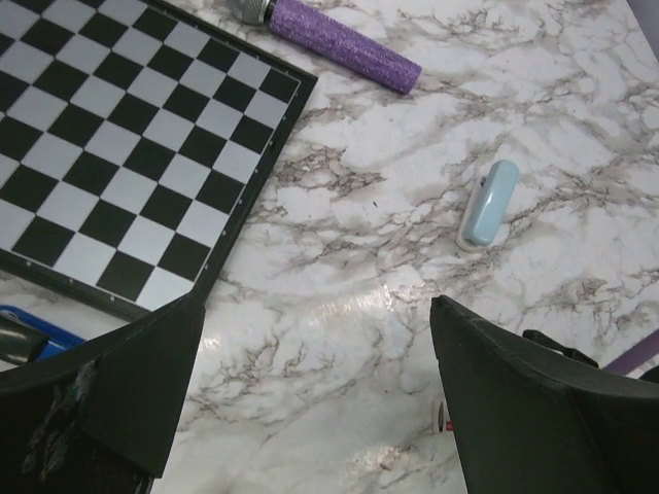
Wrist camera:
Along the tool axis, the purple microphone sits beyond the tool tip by 40.6 centimetres.
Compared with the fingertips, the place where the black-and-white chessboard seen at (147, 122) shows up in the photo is higher.
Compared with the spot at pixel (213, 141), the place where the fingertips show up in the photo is lower.
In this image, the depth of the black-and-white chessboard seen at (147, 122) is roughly 38.6 centimetres.
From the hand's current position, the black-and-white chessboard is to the left.
